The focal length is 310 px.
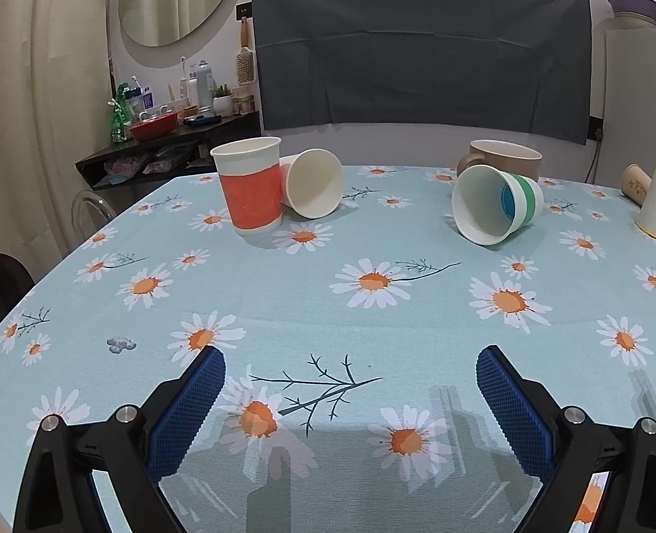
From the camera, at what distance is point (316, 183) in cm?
33.1

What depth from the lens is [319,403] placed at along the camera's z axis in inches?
5.96

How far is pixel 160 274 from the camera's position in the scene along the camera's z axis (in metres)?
0.27

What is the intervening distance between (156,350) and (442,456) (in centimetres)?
18.5

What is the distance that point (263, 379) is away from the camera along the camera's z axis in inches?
6.57

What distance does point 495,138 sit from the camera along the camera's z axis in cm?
85.9

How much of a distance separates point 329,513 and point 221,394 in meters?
0.09

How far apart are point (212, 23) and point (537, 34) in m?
1.10

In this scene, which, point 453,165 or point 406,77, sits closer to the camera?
point 406,77

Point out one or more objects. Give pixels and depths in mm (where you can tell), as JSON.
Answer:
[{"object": "cluttered shelf", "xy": [163, 142], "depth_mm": 759}, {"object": "daisy tablecloth", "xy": [376, 326], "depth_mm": 196}, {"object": "green-banded cup", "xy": [494, 204], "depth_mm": 276}, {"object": "tan cup", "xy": [633, 179]}, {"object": "red-banded paper cup", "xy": [249, 187], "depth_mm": 279}, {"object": "plain white cup", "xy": [313, 183], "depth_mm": 329}]

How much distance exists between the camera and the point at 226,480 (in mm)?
115

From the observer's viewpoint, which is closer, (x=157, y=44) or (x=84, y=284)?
(x=84, y=284)

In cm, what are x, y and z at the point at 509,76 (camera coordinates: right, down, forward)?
(56.0, -59.8, 72.9)

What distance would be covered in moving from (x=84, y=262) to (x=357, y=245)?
32.7cm

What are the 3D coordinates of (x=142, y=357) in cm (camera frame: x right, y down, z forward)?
(-12.7, 6.2, 18.0)

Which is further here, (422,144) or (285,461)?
(422,144)

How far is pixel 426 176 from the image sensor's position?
17.39 inches

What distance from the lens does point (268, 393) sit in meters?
0.16
